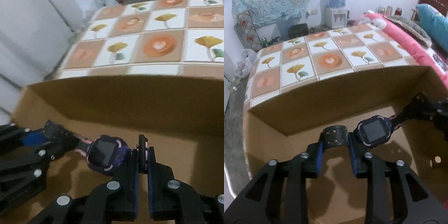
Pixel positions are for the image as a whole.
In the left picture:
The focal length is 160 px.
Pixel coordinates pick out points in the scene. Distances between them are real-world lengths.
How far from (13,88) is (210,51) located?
140.5 centimetres

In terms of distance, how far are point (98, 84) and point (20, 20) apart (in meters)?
1.432

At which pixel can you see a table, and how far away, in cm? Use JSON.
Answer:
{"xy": [209, 45], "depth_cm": 22.9}

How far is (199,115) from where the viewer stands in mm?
137

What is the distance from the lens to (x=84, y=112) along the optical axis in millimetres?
240

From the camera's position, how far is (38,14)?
47.59 inches

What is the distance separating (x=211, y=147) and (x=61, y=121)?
239 millimetres

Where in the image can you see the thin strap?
(142,148)

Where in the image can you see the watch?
[106,155]

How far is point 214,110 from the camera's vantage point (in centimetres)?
11.9

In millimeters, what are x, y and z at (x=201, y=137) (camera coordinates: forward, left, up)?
(172, -107, -30)

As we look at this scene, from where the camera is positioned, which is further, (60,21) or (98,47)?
(60,21)

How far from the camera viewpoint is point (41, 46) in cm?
132.6

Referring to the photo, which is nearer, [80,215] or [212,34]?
[80,215]

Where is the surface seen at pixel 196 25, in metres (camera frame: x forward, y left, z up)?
(0.265, -0.164, 0.179)

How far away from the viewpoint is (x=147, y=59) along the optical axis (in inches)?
11.24

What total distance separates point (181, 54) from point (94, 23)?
0.342 metres

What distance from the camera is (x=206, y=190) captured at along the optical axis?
14.4 centimetres

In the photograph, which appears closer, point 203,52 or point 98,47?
point 203,52

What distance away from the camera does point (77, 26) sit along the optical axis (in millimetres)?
1604
